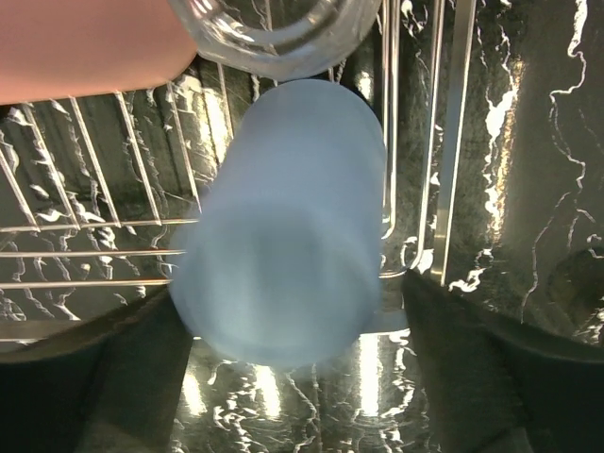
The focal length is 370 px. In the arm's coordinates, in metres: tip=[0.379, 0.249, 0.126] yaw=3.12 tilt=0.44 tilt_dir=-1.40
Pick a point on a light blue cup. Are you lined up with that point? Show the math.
Light blue cup: at (276, 282)
Going straight down, the gripper lands at: (301, 278)
Offset right in the image: about -0.003 m
Offset up in the image: about 0.026 m
Image right, in the arm's axes = (cos(yaw), sin(yaw)) = (cos(3.12), sin(3.12)) = (-1.000, 0.022)
Image up, in the arm's axes = (-sin(yaw), cos(yaw)) = (-0.022, -1.000)
Move = offset right * image right + offset up * image up = -0.003 * (-1.000, 0.022) + 0.026 * (-0.022, -1.000) = (0.002, -0.026) m
Target = tip + move = (0.379, 0.249) + (0.002, -0.026) = (0.381, 0.223) m
Distance to move = sqrt(0.002^2 + (-0.026)^2) = 0.026 m
Lined up (within 0.02 m)? 0.026 >= 0.02, so no
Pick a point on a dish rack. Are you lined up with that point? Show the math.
Dish rack: at (25, 115)
Going straight down, the gripper lands at: (301, 278)
Offset right in the image: about -0.195 m
Offset up in the image: about 0.047 m
Image right, in the arm's axes = (cos(yaw), sin(yaw)) = (cos(3.12), sin(3.12)) = (-1.000, 0.022)
Image up, in the arm's axes = (-sin(yaw), cos(yaw)) = (-0.022, -1.000)
Move = offset right * image right + offset up * image up = -0.195 * (-1.000, 0.022) + 0.047 * (-0.022, -1.000) = (0.194, -0.051) m
Target = tip + move = (0.379, 0.249) + (0.194, -0.051) = (0.573, 0.198) m
Distance to move = sqrt(0.194^2 + (-0.051)^2) = 0.201 m
Lined up (within 0.02 m)? 0.201 >= 0.02, so no
